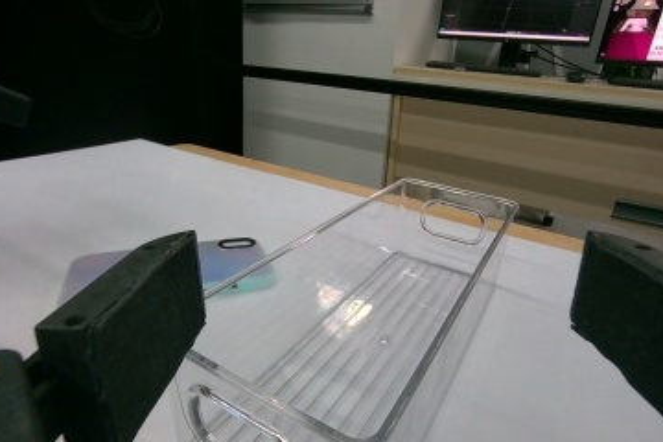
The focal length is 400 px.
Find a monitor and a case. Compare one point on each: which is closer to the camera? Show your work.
Monitor: pixel (512, 23), depth ≈ 153.7 cm
Case: pixel (326, 354), depth ≈ 24.4 cm
Comparison: 24.4 < 153.7
Closer to the camera: case
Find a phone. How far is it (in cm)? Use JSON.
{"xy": [229, 255], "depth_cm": 33.5}
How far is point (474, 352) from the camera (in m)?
0.26
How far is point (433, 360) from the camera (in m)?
0.15
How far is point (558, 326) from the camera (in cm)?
28.5
